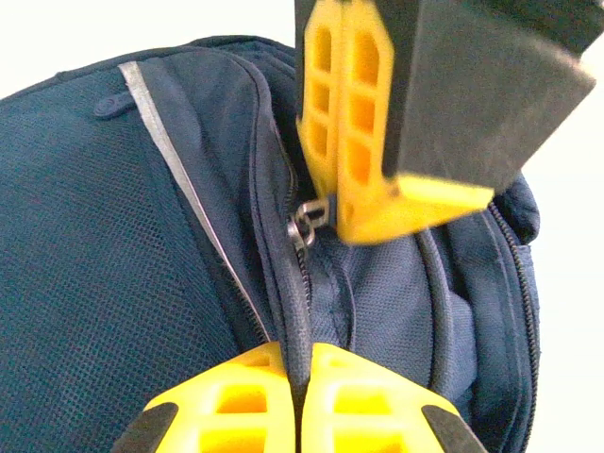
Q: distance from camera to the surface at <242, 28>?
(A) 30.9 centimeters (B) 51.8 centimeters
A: A
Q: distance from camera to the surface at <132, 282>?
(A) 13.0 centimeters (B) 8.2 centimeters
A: A
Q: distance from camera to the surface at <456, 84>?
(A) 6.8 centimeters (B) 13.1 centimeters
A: A
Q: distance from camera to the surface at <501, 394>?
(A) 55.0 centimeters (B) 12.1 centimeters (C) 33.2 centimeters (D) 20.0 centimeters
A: B
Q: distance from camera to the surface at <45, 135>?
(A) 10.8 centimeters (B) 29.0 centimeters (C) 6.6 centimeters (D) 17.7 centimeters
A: D
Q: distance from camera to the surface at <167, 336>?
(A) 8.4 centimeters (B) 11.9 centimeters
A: B
